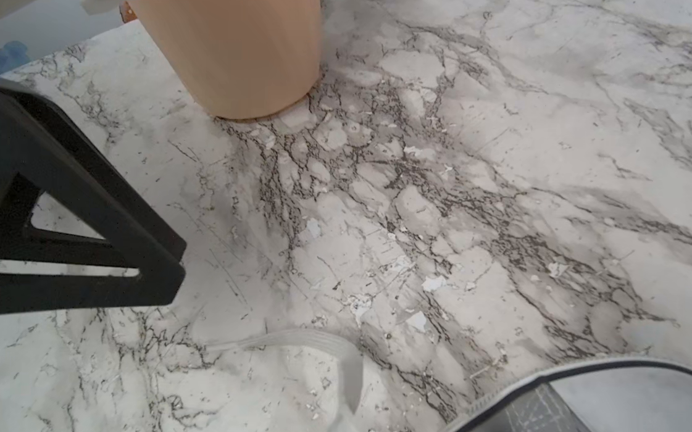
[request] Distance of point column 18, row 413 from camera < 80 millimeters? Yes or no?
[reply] No
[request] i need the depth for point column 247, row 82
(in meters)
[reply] Close to 0.307 meters.
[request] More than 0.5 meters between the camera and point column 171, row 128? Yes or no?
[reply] No
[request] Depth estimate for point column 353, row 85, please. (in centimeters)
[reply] It's about 34.8 centimeters away.
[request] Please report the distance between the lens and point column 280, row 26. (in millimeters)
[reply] Its depth is about 287 millimeters.
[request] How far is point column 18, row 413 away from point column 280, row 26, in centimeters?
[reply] Somewhere around 25.3 centimeters.
